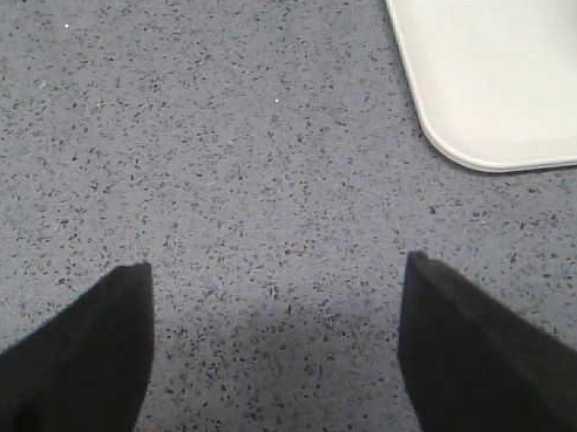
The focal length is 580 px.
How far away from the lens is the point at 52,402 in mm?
69

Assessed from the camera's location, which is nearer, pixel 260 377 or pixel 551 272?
pixel 260 377

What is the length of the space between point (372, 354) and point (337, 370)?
17mm

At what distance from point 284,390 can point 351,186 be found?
100 mm

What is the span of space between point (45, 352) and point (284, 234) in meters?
0.197

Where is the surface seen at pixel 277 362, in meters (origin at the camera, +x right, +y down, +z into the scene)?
(-0.005, 0.061, 0.249)

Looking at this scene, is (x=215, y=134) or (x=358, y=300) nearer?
(x=358, y=300)

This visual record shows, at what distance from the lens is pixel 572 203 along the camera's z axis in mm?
284

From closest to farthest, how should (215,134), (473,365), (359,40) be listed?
(473,365)
(215,134)
(359,40)

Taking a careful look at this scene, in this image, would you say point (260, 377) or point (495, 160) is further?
point (495, 160)

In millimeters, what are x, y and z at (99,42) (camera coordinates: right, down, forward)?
(-107, -98, 320)

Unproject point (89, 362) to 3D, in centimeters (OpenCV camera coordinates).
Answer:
(-2.8, 2.0, 8.3)

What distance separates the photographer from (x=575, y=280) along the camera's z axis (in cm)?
26.8

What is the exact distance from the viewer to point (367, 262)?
26.9cm

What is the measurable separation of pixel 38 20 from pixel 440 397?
1.044 feet

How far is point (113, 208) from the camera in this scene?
0.277 meters

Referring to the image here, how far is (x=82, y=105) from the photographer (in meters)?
0.302

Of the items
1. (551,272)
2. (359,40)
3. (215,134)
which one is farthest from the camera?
(359,40)

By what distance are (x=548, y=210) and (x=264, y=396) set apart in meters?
0.159

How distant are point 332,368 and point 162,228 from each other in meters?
0.100

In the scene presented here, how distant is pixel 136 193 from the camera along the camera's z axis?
28.1 cm

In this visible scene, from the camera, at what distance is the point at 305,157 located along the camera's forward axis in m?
0.292

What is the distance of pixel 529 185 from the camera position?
11.33 inches
